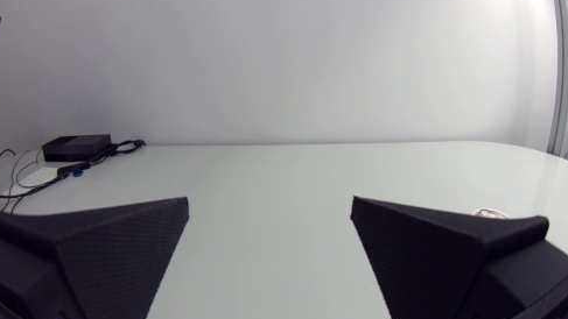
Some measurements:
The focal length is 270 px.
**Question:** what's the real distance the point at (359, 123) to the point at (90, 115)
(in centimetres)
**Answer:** Just about 89.9 cm.

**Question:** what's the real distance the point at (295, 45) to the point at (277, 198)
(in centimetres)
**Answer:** Just about 43.4 cm.

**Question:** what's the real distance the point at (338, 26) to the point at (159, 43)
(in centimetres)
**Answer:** Just about 52.4 cm.

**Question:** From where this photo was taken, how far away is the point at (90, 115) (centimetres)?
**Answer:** Somewhere near 72.4 cm.

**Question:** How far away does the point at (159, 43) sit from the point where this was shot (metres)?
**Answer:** 0.656 m.

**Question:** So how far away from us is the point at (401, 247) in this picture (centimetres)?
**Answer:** Around 7.7 cm.

